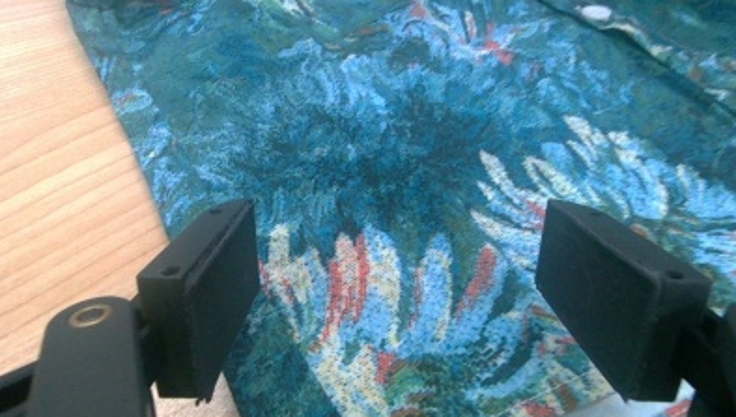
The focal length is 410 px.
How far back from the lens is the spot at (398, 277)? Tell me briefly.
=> Depth: 118 millimetres.
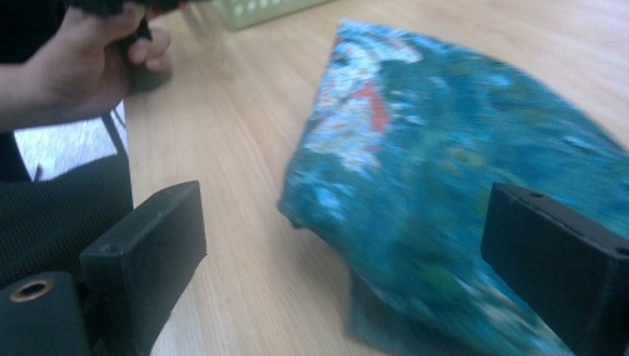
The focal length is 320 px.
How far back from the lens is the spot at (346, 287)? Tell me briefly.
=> Depth: 150 millimetres.
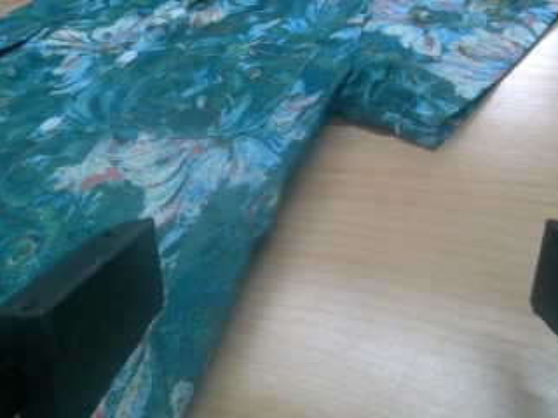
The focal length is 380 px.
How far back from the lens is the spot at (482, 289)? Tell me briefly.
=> Depth: 121 millimetres.
